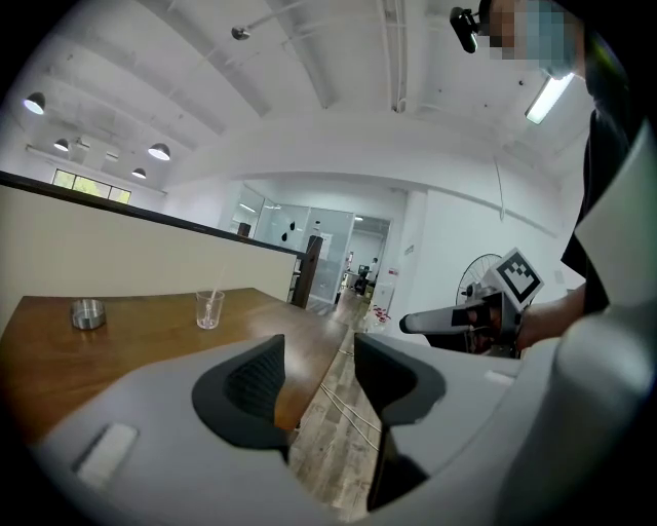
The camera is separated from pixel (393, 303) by 2.32 m.
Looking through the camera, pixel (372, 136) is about 1.84 m away.
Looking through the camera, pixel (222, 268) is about 0.67 m away.
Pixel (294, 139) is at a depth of 2.26 m.
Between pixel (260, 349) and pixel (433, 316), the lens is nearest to pixel (260, 349).
